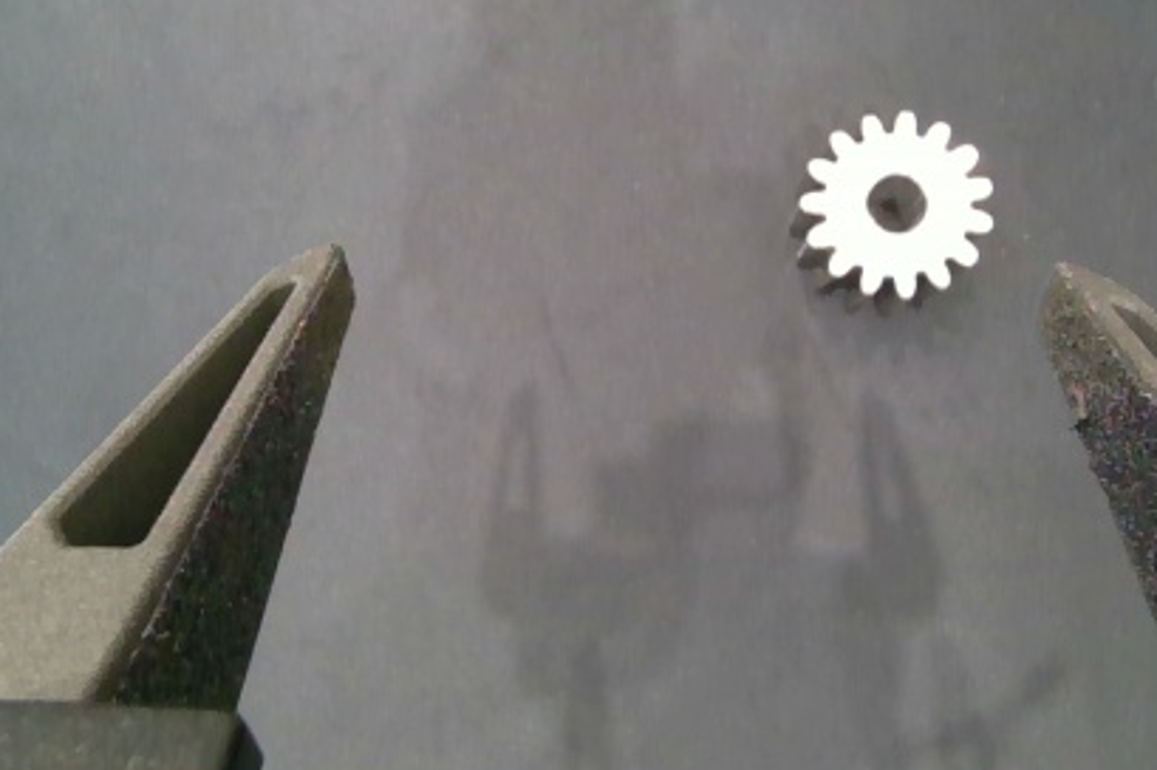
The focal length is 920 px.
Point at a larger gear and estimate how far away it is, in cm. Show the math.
Pixel: (886, 239)
Edge pixels: (818, 218), (989, 193)
Span in pixels = √((989 − 818)² + (218 − 193)²) = 173 px
Real span ≈ 4.6 cm
Distance from the camera = focal length × real span ÷ span in pixels = 920 × 4.6 ÷ 173 = 24.5 cm
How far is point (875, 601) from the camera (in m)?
0.265
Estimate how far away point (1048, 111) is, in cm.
27.5
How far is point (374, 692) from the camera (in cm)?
27.4
